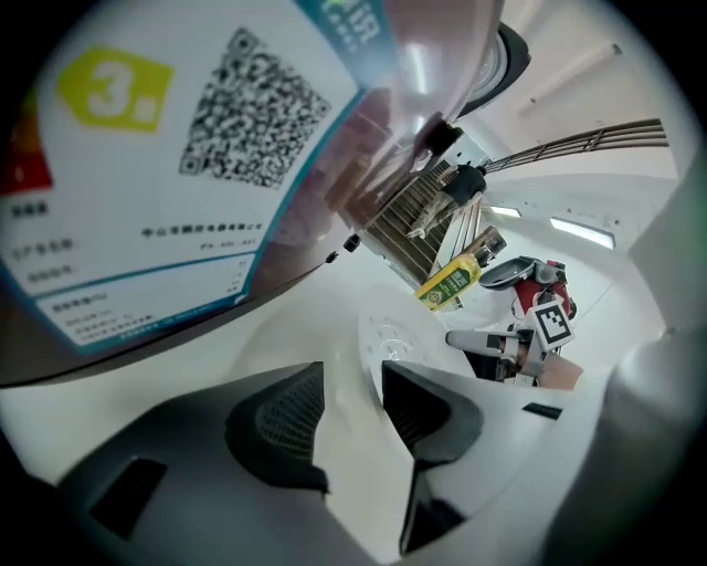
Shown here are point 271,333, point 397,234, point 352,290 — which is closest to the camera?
point 271,333

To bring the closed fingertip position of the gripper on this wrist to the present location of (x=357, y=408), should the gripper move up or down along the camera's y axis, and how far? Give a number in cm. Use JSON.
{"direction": "down", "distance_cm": 5.7}

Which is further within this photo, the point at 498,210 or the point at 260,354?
the point at 498,210

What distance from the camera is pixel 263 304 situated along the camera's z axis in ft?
0.44

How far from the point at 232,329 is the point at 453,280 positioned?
300 millimetres

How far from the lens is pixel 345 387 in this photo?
0.13 meters

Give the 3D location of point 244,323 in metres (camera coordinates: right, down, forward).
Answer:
(-0.085, 0.032, 0.115)

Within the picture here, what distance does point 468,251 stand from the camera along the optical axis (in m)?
0.25

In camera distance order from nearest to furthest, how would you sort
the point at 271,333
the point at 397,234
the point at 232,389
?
the point at 232,389, the point at 271,333, the point at 397,234

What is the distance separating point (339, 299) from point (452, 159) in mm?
6584

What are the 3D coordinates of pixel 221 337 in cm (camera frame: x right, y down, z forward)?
(-9.3, 3.9, 9.7)

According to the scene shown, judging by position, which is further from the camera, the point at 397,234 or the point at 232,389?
the point at 397,234

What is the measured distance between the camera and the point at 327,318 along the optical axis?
0.572 ft

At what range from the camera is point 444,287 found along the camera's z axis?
0.873 feet

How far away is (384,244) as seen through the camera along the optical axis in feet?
7.73

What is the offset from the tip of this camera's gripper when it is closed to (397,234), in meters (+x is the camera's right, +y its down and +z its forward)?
(0.667, -0.784, 2.381)

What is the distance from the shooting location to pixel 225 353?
9.3 centimetres

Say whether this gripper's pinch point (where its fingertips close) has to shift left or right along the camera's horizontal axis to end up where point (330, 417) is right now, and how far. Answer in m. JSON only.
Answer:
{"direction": "left", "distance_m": 0.026}

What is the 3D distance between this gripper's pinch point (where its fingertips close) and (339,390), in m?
0.05

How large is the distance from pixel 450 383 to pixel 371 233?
7.847 ft

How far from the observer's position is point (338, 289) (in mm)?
220

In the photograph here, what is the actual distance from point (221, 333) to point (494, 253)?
35.6 centimetres

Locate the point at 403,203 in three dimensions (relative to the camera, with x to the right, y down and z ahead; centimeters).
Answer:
(89.9, -140.0, 276.8)

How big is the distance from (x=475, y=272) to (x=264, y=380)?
303mm

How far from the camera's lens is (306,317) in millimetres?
158

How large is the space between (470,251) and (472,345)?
6.05 inches

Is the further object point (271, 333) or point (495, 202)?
point (495, 202)
